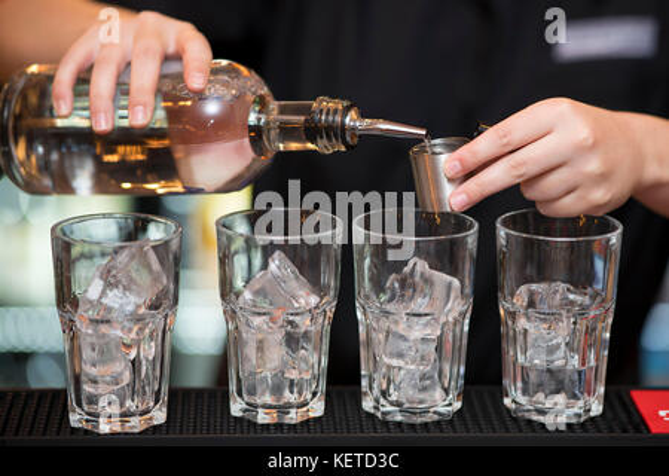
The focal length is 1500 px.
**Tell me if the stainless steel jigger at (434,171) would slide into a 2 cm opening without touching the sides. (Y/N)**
N.

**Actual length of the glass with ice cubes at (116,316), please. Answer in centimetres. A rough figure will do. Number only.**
14

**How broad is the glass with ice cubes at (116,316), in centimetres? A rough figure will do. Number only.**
7

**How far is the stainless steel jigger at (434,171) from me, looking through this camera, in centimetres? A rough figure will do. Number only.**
99

